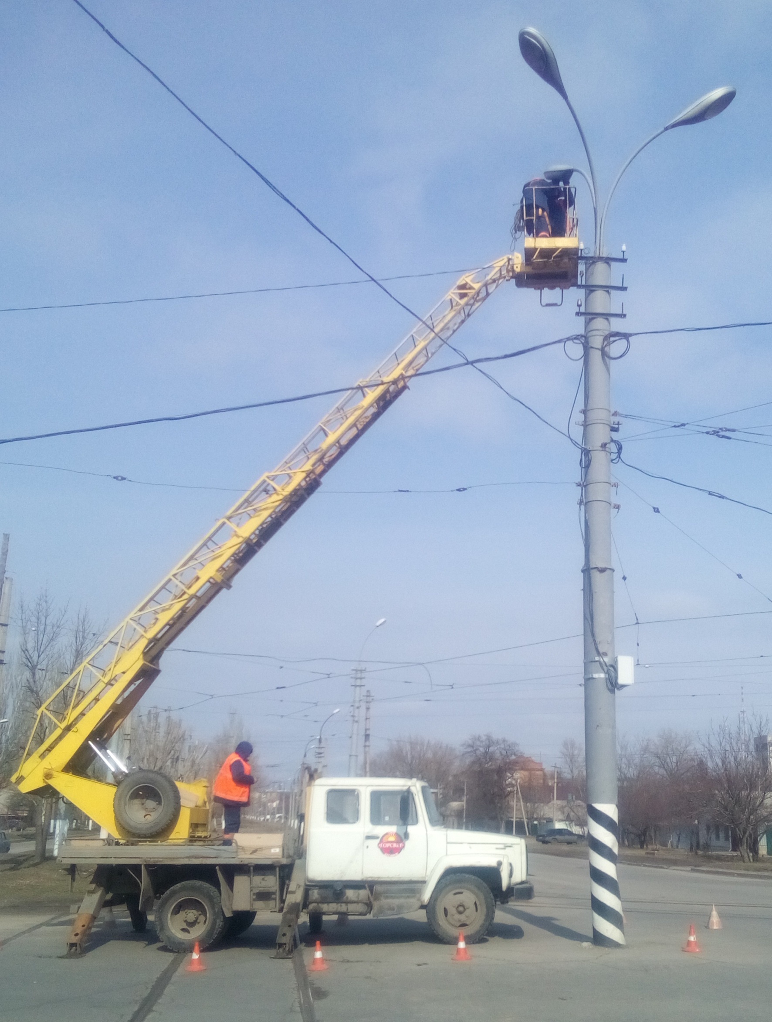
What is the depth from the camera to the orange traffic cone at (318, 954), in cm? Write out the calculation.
Opposite edges: (316, 940), (325, 970)
True size parallel to the image plane ~ 37.0 cm
Size in pixels = sqrt((325 - 316)**2 + (970 - 940)**2) = 31 px
Focal length ~ 910 px
Distance from the camera = focal length * true size / size in pixels = 910 * 37.0 / 31 = 1086.1 cm
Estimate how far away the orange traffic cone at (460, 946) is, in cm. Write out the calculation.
Opposite edges: (462, 931), (454, 961)
True size parallel to the image plane ~ 37.6 cm
Size in pixels = sqrt((462 - 454)**2 + (961 - 931)**2) = 31 px
Distance from the camera = focal length * true size / size in pixels = 910 * 37.6 / 31 = 1103.7 cm
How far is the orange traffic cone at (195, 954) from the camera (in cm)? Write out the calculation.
Opposite edges: (195, 941), (203, 970)
True size parallel to the image plane ~ 36.4 cm
Size in pixels = sqrt((203 - 195)**2 + (970 - 941)**2) = 30 px
Distance from the camera = focal length * true size / size in pixels = 910 * 36.4 / 30 = 1104.1 cm
